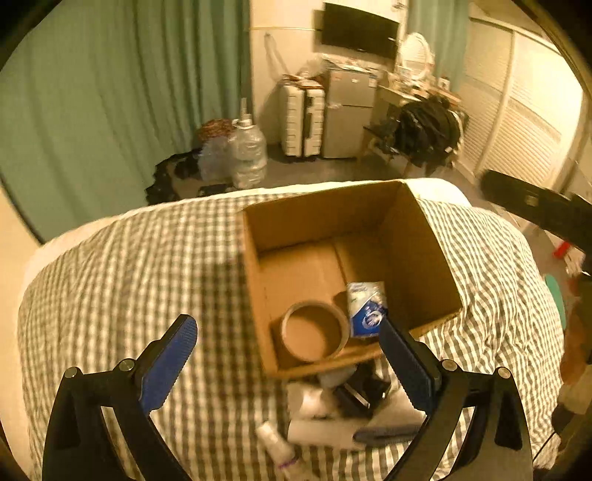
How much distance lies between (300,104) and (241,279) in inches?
52.06

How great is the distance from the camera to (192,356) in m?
0.215

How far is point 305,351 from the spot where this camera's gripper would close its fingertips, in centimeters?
10.9

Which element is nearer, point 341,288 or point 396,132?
point 341,288

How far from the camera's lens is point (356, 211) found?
0.847ft

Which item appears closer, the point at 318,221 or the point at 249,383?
the point at 249,383

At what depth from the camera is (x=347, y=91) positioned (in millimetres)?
1160

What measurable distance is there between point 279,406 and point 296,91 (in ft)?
4.755

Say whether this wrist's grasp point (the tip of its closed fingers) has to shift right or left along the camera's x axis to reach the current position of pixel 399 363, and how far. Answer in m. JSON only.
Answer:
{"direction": "right", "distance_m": 0.047}

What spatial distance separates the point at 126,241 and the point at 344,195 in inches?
11.69

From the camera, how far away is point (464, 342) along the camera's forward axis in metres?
0.215

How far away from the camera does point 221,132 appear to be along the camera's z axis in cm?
138.9

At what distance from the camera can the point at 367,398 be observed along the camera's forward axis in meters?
0.180

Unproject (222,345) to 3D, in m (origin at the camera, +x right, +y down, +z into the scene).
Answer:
(-0.073, 0.103, 0.226)

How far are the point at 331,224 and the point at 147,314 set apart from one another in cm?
24.7

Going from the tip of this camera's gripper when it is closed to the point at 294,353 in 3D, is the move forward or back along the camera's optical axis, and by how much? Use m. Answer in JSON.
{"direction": "forward", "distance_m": 0.081}

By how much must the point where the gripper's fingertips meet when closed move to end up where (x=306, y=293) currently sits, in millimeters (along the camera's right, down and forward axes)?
(20, 13, 126)

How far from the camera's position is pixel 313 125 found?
4.382 feet

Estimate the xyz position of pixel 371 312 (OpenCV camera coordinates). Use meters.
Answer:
(0.089, 0.065, 0.228)

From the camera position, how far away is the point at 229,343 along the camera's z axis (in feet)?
0.748

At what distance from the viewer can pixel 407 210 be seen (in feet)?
0.754

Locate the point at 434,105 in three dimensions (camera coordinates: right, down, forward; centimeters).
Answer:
(69.0, -69.6, 74.9)

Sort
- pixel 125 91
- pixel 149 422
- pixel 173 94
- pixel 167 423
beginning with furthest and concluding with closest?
pixel 173 94 > pixel 125 91 > pixel 167 423 > pixel 149 422

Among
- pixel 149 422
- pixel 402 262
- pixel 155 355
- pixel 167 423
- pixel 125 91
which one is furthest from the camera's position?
pixel 125 91

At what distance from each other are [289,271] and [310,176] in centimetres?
127.9

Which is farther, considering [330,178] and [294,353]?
[330,178]

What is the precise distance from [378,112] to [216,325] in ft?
5.588
